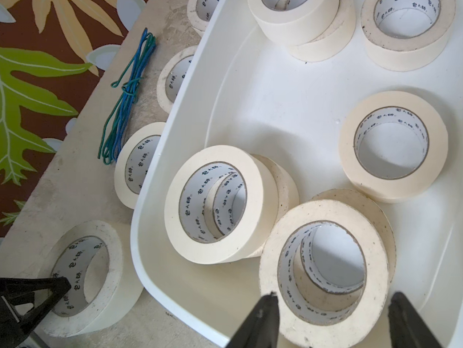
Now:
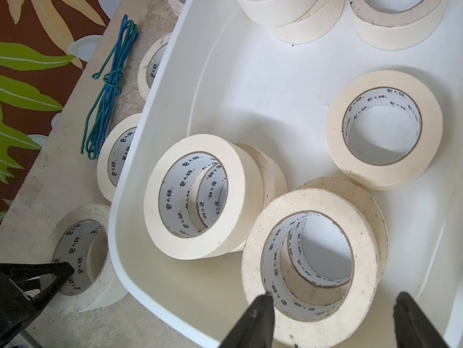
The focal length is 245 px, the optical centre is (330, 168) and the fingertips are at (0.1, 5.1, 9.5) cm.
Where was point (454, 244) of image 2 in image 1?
[459, 255]
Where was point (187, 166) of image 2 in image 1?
[206, 174]
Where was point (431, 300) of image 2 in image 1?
[436, 308]
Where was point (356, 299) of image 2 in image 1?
[368, 305]
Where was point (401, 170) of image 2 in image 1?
[408, 184]
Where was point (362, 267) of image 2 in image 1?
[374, 274]
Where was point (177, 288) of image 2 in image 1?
[194, 291]
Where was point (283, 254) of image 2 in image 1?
[296, 262]
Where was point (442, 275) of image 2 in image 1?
[447, 284]
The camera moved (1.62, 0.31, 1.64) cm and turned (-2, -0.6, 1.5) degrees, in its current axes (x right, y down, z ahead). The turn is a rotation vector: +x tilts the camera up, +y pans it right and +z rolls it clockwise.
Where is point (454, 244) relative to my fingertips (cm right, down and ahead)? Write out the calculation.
Match in image 1: (459, 255)
Lens distortion: small
With the camera's turn undone = (459, 255) rotated by (2, 0.6, -1.5) degrees = (463, 243)
Parallax in x = 463 - 454 = 9 px, too small to triangulate
Depth by eye ≈ 18.7 cm
Right of the camera ≈ 9.4 cm
Down from the camera ≈ 5.4 cm
From the fingertips = (right, down, depth) - fingertips = (9.4, 5.4, 18.7) - (0.1, 5.1, 9.5) = (9.3, 0.3, 9.2) cm
Between the fingers? no
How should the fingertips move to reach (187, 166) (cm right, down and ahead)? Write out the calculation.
Match in image 1: (206, 174)
Lens distortion: small
With the camera's turn undone = (206, 174) rotated by (2, 0.6, -1.5) degrees = (209, 169)
Parallax in x = 209 - 187 = 22 px
Pixels from centre = 209 - 330 = -121 px
Depth = (focal length · move right - pixels from centre · move ahead) / parallax = (245 · 1.62 - (-121) · 1.64) / 22 = (396.9 - (-198.44)) / 22 = 595.34 / 22 = 27.1 cm
Right of the camera = (x - centre x) · depth / focal length = (187 - 330) · 27.1 / 245 = -15.8 cm
Down from the camera = (y - centre y) · depth / focal length = (166 - 168) · 27.1 / 245 = -0.2 cm
From the fingertips = (right, down, depth) - fingertips = (-15.8, -0.2, 27.1) - (0.1, 5.1, 9.5) = (-15.9, -5.3, 17.6) cm
Between the fingers? no
